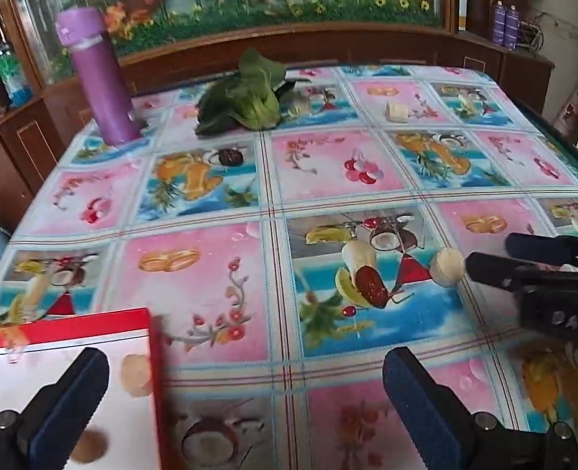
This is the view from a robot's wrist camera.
Question: What is the Euclidean distance between the point at column 303, row 193 and the red-rimmed white tray near column 35, row 328? Use centimeters.
Answer: Best guess: 26.0 centimetres.

Question: Checking: how far is the red-rimmed white tray near column 35, row 328 from my camera right now? Use centimeters.
Answer: 17.5 centimetres from the camera.

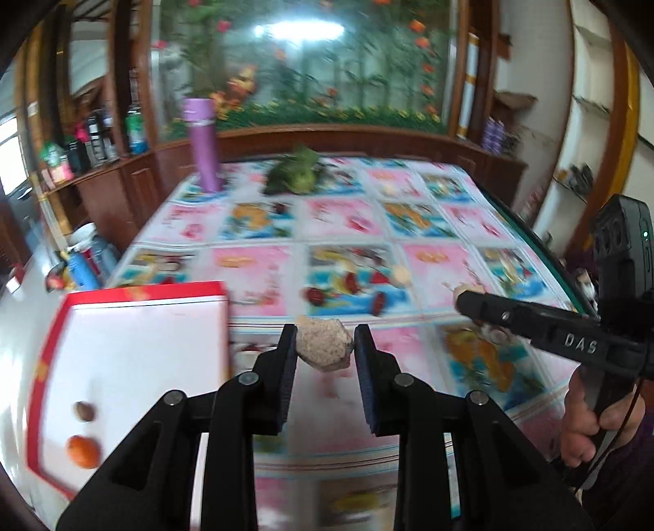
Question: What is the Euclidean distance between the point at column 155, row 335 and the point at column 311, row 315? Use centimeters.
Answer: Best guess: 18.5 centimetres.

Question: Checking: how far is the point at column 155, row 335 from my camera right now? Use centimeters.
Answer: 23.3 centimetres from the camera.

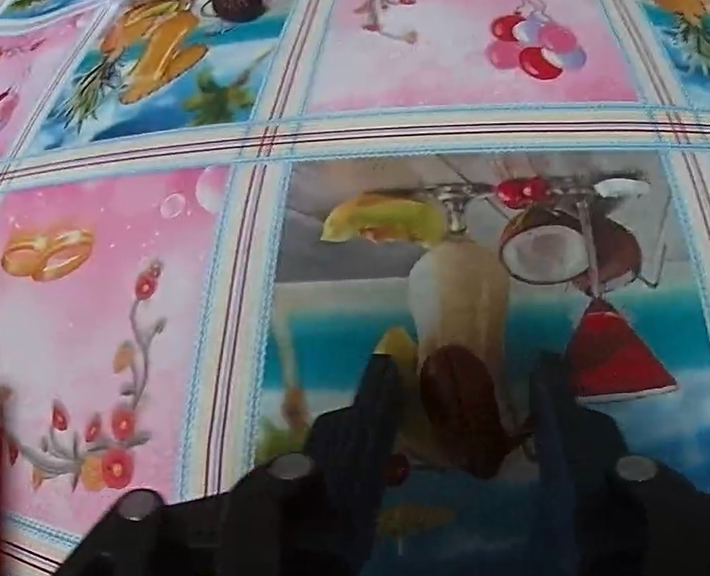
Question: What is the Euclidean distance between the brown date near column 458, row 412 and the point at column 208, row 161? Use centimeters.
Answer: Best guess: 12.4 centimetres.

Question: Checking: how far is the brown date near column 458, row 412 from my camera right now? Use centimeters.
Answer: 11.5 centimetres from the camera.

